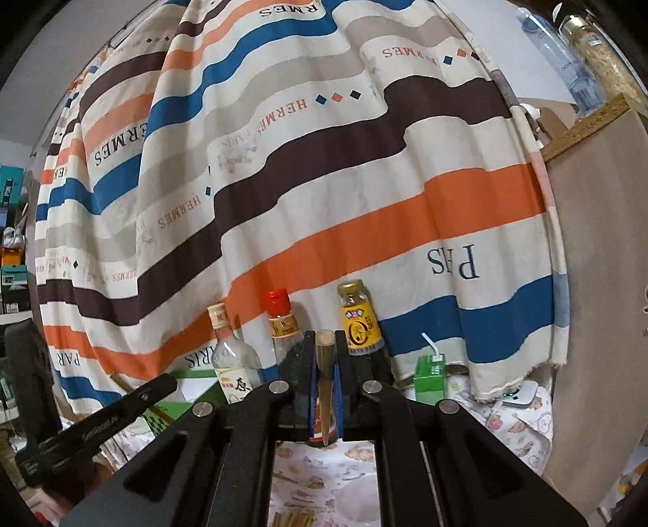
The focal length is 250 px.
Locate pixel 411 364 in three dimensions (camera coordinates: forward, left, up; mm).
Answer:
(344, -133, -138)

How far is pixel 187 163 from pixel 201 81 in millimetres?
188

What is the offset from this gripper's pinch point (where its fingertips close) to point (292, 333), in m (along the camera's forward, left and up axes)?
(0.198, 0.044, -0.044)

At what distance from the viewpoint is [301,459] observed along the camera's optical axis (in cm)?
30.0

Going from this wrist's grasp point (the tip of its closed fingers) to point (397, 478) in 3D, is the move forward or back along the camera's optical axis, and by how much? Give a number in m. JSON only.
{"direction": "back", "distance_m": 0.090}

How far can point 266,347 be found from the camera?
0.35 metres

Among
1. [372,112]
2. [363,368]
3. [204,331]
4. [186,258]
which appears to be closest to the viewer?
[363,368]

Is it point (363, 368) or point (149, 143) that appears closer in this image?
point (363, 368)

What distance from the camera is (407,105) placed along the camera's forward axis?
0.22 meters

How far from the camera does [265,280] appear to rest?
0.36m

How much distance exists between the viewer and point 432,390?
0.898 ft

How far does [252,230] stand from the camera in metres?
0.35

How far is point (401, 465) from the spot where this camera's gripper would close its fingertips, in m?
0.09

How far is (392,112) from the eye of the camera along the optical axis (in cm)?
25.7

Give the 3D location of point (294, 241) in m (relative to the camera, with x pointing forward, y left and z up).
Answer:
(0.325, 0.040, 0.042)

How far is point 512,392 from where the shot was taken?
0.26 metres

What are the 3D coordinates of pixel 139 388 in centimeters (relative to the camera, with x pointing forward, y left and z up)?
(14.6, 15.2, -9.5)

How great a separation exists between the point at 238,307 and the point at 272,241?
0.369 ft

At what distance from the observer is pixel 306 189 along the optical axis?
299mm

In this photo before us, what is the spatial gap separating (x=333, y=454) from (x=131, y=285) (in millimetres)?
504

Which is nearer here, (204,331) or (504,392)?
(504,392)

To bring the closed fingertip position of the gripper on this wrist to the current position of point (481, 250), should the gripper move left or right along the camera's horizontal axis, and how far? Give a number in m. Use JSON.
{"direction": "right", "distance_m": 0.153}

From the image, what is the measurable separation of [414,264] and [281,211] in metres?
0.19

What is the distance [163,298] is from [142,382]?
0.731 ft

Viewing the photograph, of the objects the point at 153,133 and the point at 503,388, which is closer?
the point at 503,388

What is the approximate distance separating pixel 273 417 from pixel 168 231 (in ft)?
1.29

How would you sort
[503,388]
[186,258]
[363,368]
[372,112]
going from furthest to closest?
[186,258], [372,112], [503,388], [363,368]
